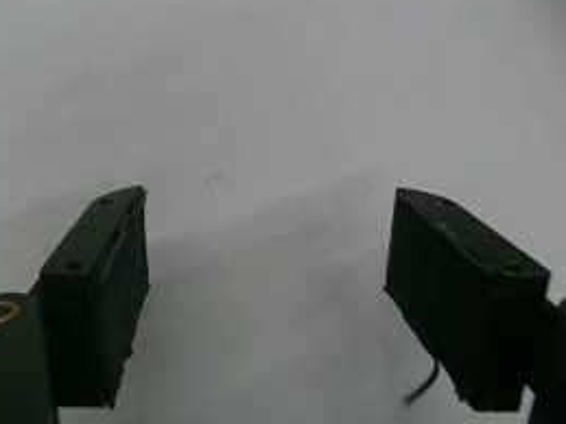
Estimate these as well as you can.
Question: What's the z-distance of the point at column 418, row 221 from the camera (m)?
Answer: It's about 0.089 m away.

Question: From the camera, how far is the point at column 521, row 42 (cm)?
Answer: Roughly 15.7 cm from the viewpoint.

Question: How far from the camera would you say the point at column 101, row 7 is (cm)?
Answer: Somewhere near 14.3 cm.

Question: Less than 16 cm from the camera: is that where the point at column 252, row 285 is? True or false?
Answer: True

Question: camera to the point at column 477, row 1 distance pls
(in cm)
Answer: The depth is 16.0 cm.

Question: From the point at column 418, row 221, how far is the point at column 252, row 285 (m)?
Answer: The distance is about 0.050 m.

